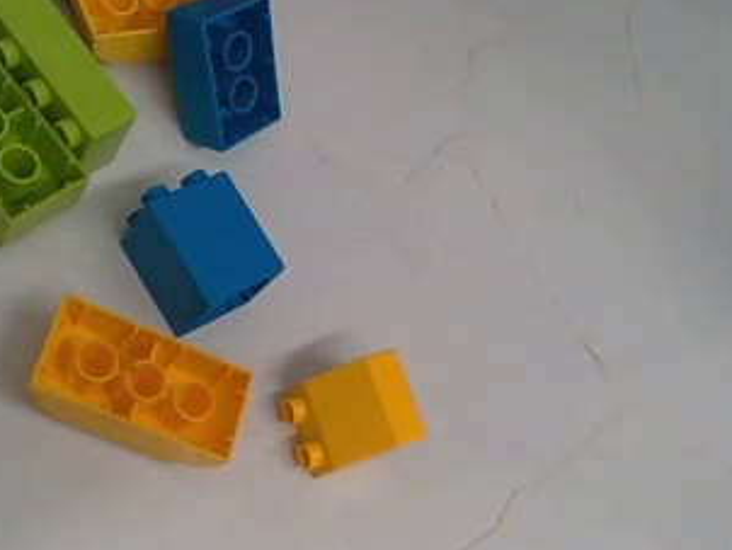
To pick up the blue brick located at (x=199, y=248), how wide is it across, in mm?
approx. 42 millimetres

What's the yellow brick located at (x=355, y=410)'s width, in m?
approx. 0.041 metres

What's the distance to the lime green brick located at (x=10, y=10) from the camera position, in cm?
approx. 29.4 centimetres

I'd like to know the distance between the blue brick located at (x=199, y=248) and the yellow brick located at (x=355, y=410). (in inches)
approx. 2.8 inches

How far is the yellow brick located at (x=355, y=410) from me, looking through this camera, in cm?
approx. 31.1 centimetres

